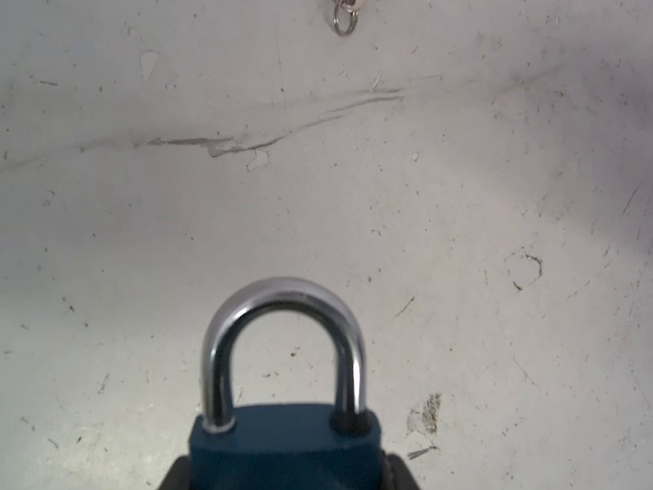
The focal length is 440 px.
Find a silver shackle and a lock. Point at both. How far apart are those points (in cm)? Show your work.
Silver shackle: pixel (268, 295), depth ≈ 8.8 cm
Lock: pixel (285, 463), depth ≈ 8.1 cm
Gap in the image plane ≈ 2.8 cm
Depth gap = 8.8 − 8.1 = 0.7 cm
Straight-line distance = √(gap in the image plane² + depth gap²) = √(2.8² + 0.7²) = 2.9 cm
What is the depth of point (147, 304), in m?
0.174
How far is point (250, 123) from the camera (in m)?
0.186
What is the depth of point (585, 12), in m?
0.240
